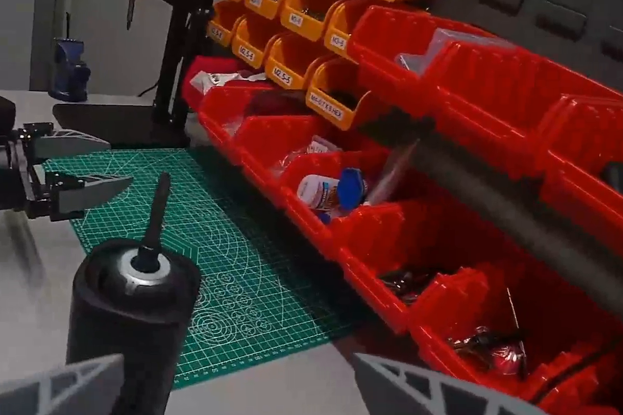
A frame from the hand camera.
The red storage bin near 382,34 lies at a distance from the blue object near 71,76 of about 58.5 centimeters.
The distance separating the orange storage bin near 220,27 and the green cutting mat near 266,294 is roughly 47.3 centimeters.
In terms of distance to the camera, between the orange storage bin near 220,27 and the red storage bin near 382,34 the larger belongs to the orange storage bin.
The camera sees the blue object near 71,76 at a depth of 86.3 centimeters.
